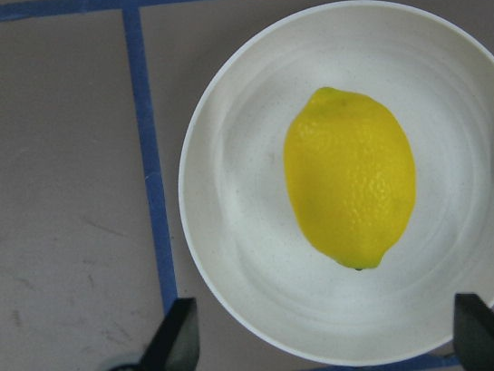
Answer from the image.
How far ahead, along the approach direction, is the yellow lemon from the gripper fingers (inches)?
1.5 inches
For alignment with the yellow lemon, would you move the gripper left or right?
Right
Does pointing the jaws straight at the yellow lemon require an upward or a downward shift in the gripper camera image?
Up
